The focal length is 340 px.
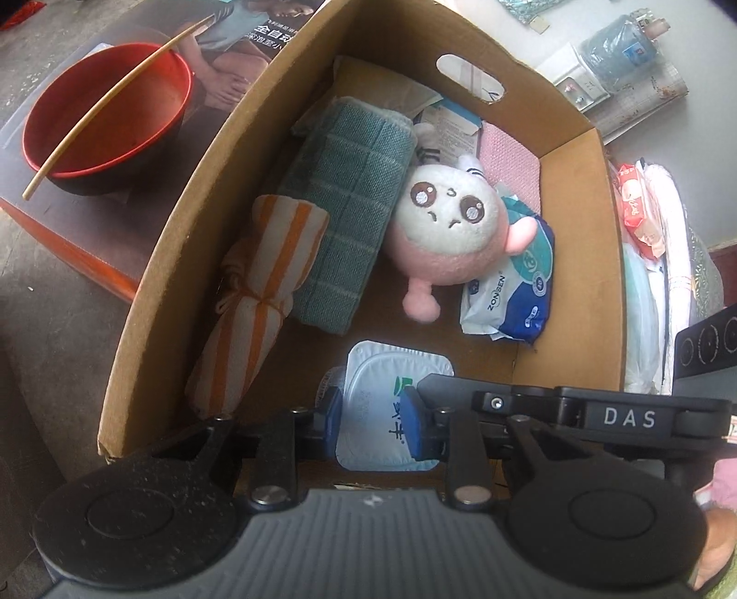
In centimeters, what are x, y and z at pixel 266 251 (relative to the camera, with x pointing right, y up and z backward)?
(-5.3, 3.1, -16.3)

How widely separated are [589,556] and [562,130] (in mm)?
401

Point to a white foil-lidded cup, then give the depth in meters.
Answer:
(383,410), 0.151 meters

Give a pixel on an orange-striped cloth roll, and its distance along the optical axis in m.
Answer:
(258, 295), 0.171 m

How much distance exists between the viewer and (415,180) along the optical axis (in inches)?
8.50

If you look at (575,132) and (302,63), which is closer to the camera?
(302,63)

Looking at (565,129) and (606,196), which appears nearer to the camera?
(606,196)

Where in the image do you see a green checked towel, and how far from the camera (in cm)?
[350, 202], 19.9 cm

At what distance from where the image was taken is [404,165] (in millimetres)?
206

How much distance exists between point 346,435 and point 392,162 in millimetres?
161

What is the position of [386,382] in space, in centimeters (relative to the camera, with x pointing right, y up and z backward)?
(0.6, -3.1, -15.5)

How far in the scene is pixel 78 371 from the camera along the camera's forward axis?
530 millimetres

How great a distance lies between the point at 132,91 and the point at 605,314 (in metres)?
0.450

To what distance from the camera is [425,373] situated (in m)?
0.165

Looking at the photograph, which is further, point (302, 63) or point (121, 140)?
point (121, 140)

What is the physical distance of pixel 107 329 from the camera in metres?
0.573

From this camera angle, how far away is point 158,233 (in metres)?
0.243

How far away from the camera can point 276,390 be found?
0.721ft

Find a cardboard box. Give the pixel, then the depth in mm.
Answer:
(152, 276), 97 mm

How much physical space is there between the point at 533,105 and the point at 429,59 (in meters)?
0.120

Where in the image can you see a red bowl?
(106, 115)

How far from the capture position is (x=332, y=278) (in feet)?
0.670
